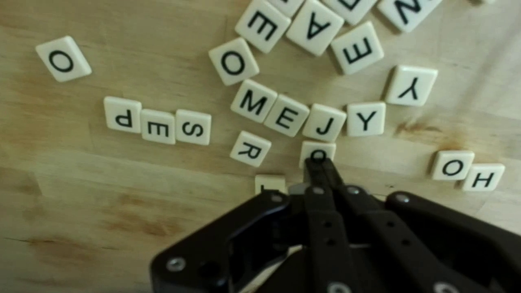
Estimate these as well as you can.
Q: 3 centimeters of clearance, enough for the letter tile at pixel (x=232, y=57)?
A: yes
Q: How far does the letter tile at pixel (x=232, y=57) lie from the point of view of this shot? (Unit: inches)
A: 5.5 inches
